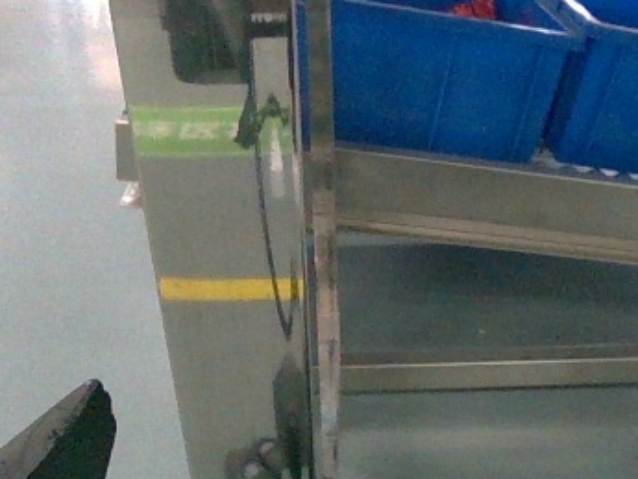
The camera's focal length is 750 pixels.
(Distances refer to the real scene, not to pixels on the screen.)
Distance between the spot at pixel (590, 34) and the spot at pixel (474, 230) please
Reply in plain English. roughly 25.7 cm
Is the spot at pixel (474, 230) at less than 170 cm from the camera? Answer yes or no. Yes.
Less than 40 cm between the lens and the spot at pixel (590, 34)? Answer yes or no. No.
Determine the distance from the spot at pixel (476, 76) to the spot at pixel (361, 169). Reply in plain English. About 16.6 cm apart.
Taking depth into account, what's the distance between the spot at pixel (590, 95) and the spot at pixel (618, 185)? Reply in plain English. About 11.0 cm apart.
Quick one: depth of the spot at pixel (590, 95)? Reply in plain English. Roughly 84.0 cm.
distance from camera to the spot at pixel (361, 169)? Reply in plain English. It's about 83.5 cm away.
